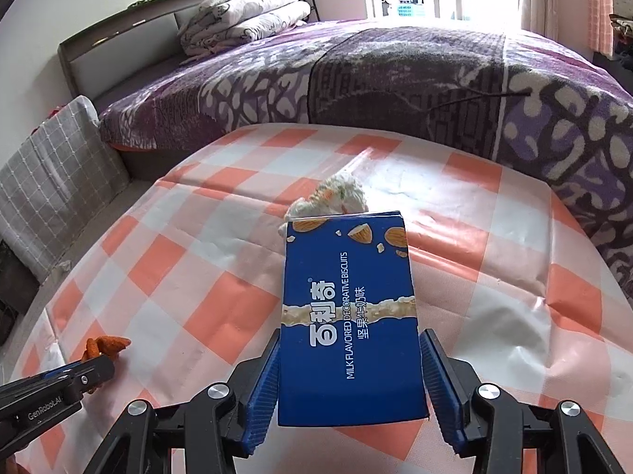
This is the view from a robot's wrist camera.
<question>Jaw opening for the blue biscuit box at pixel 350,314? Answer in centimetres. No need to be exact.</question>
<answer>5</answer>
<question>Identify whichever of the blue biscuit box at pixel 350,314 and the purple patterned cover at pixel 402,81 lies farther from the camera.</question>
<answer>purple patterned cover</answer>
